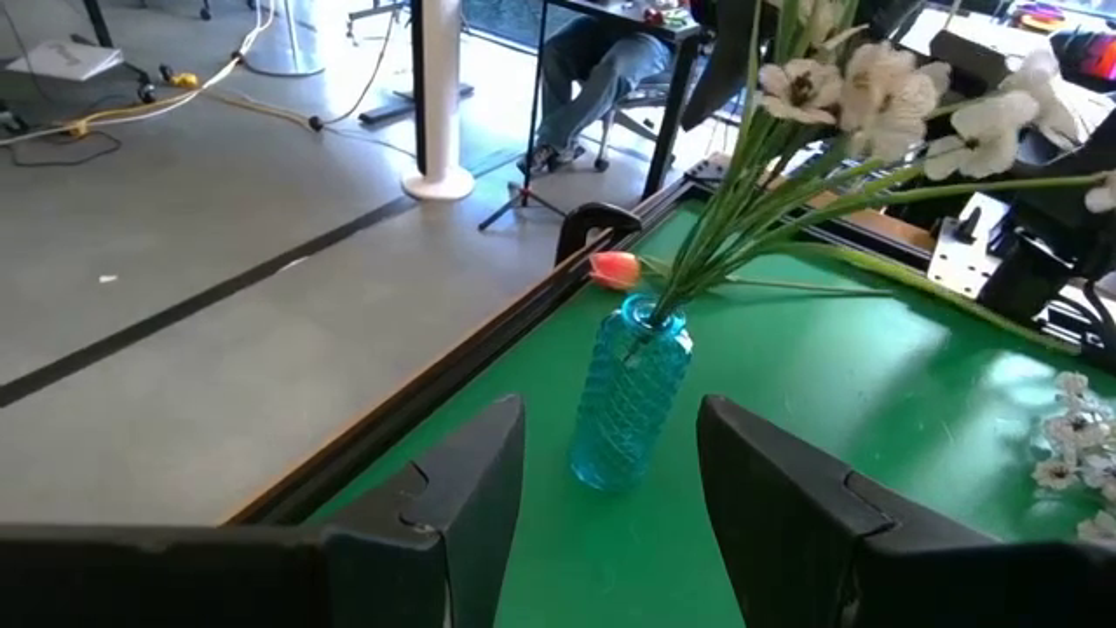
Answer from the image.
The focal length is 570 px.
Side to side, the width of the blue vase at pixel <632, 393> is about 2.0 inches.
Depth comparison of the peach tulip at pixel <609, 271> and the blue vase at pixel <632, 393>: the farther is the peach tulip.
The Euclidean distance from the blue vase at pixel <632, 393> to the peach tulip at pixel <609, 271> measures 8.9 inches.
